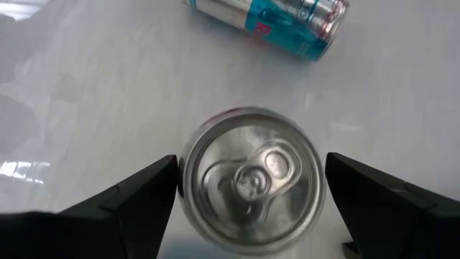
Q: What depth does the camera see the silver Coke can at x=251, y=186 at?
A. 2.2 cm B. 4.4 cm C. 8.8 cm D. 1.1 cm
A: C. 8.8 cm
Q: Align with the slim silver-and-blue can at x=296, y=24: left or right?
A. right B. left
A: A. right
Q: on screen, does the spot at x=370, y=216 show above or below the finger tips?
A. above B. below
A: B. below
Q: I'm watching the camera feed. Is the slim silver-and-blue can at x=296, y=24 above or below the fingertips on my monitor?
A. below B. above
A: B. above
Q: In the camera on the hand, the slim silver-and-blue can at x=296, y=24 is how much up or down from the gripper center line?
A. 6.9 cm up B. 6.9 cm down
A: A. 6.9 cm up
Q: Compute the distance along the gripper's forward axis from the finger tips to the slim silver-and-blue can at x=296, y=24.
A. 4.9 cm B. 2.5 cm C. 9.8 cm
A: C. 9.8 cm
